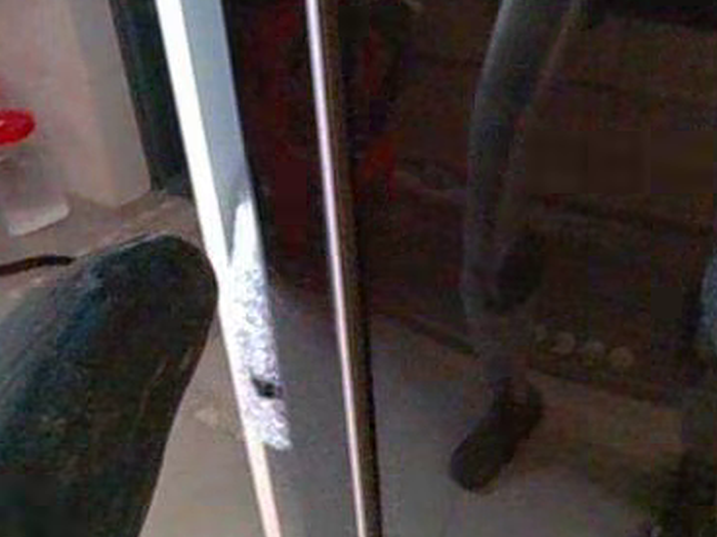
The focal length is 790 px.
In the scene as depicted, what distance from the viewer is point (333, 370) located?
0.305 meters

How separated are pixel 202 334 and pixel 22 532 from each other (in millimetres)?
42

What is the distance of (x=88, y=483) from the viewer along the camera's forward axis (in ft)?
0.229

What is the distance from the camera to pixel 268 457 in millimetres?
650

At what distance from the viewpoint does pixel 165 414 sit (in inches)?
3.42

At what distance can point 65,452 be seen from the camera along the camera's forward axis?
0.067 metres

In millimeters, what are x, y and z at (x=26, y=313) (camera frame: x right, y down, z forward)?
(-31, 4, 76)

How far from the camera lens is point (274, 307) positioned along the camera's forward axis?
300 millimetres

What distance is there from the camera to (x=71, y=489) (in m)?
0.067

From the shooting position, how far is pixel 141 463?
8.0cm

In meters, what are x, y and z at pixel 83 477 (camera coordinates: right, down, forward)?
(-0.023, 0.017, 0.069)

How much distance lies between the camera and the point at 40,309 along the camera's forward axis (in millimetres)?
76

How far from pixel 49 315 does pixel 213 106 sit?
1.348 ft

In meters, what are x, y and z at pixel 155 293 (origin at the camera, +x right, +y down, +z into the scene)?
(-0.022, 0.003, 0.087)
